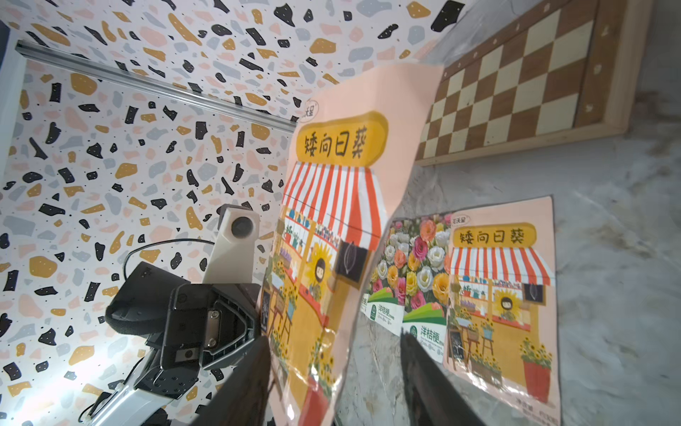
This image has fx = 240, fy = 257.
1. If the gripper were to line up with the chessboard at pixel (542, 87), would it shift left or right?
Right.
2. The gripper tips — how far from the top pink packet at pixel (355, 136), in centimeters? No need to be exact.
Approx. 8 cm.
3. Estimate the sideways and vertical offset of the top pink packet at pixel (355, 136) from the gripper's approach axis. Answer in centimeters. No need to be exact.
Right by 1 cm, up by 7 cm.
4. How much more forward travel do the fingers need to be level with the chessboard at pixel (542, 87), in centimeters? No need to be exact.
Approx. 16 cm.
